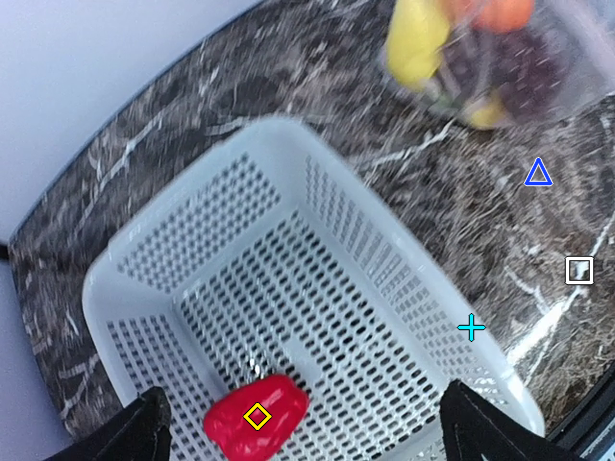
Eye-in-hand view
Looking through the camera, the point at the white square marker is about 26.0 cm away.
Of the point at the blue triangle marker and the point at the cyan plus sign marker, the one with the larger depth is the point at the blue triangle marker.
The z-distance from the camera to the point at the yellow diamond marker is 24.2 cm.
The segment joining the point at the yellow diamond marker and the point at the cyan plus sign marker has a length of 18.1 cm.
